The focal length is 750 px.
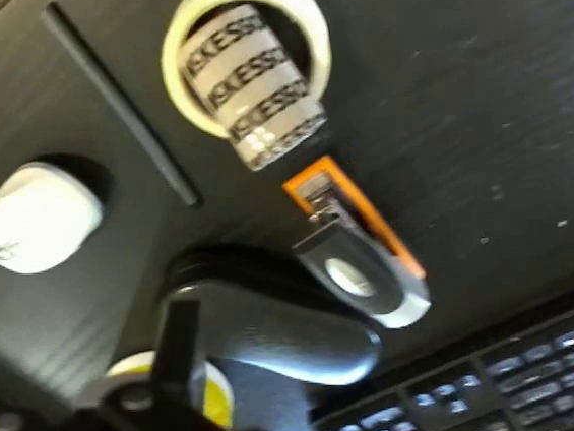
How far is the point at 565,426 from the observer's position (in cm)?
59.2

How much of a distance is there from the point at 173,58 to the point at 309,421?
0.33 m

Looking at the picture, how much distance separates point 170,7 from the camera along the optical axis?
433mm

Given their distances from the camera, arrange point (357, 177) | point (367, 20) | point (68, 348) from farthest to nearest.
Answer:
point (68, 348) → point (357, 177) → point (367, 20)

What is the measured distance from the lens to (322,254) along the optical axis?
18.87 inches

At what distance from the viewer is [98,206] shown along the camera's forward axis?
1.593 feet

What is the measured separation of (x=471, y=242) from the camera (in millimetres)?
531

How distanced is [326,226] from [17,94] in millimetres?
209

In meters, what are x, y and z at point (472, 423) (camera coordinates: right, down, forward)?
(0.148, 0.166, 0.592)

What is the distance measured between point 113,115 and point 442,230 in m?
0.24

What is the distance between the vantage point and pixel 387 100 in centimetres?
46.8

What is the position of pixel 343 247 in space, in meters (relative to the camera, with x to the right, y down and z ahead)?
(0.036, 0.021, 0.476)

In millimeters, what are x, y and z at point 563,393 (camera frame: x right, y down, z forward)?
(212, 137, 572)

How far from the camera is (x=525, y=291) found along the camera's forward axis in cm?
55.7

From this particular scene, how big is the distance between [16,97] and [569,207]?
1.214 ft

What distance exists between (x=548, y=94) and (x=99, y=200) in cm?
29.8

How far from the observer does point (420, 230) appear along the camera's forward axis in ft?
1.72

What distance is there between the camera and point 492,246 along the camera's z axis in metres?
0.53

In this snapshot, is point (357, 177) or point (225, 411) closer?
point (357, 177)

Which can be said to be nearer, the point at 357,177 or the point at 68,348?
the point at 357,177

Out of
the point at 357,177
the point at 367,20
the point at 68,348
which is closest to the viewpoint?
the point at 367,20

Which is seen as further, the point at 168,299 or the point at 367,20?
the point at 168,299

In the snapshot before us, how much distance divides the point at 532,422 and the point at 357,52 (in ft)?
1.09
